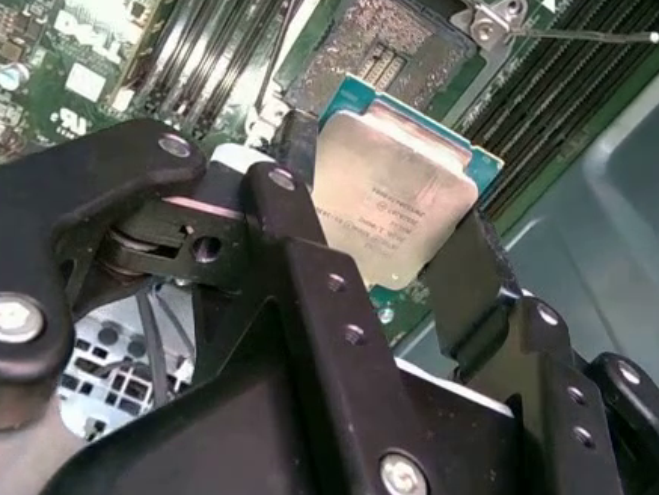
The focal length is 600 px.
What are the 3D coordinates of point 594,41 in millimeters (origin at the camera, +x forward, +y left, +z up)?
(218, -98, 76)

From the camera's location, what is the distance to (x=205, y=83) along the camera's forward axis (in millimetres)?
232

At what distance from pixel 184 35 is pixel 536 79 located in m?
0.14

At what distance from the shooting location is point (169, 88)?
23.2cm

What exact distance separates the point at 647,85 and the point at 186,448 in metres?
0.23

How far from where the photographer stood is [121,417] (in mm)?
238

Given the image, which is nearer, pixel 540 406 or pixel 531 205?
pixel 540 406

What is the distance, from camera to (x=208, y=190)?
0.349ft

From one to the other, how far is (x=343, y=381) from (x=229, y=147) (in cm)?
6.8

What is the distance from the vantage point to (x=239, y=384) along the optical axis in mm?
72

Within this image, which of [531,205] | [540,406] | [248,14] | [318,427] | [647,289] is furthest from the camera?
[531,205]

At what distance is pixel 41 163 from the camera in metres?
0.08

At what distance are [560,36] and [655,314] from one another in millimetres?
107

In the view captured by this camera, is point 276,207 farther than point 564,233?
No

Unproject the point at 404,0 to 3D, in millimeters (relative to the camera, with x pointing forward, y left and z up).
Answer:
(213, -27, 89)

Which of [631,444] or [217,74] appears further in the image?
[217,74]

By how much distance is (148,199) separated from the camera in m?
0.10

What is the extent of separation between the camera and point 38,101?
0.795 feet

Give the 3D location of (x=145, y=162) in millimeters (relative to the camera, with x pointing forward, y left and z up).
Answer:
(96, 30, 14)

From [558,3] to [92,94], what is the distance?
7.20 inches

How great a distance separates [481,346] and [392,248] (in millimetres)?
40

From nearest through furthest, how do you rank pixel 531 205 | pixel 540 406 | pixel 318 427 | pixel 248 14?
pixel 318 427
pixel 540 406
pixel 248 14
pixel 531 205

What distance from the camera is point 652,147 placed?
21.9cm
